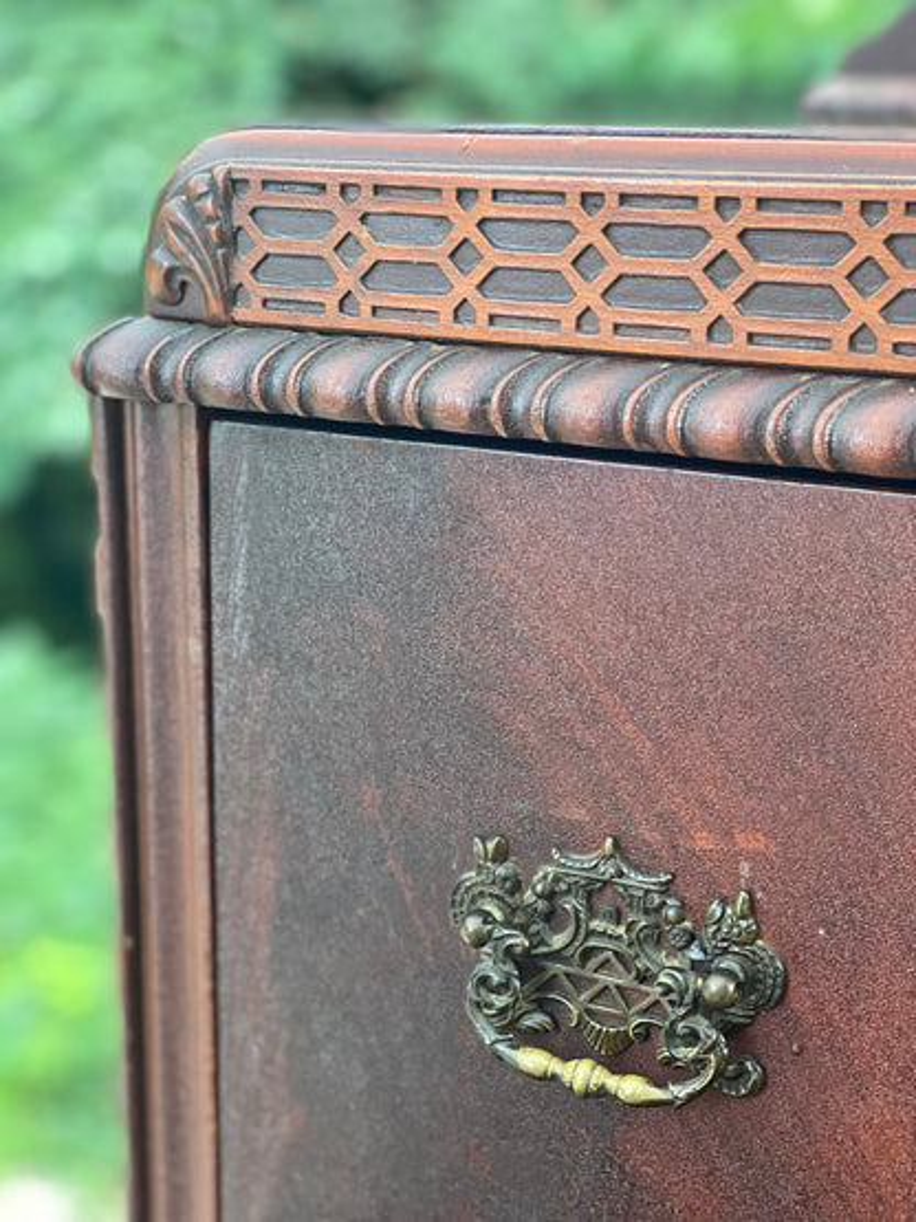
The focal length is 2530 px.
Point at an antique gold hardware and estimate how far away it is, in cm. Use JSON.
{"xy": [611, 974], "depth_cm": 78.6}
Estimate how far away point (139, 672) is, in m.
0.868
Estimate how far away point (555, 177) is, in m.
0.758
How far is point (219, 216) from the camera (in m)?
0.817
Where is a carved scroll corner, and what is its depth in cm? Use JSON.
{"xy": [192, 249], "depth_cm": 82.5}
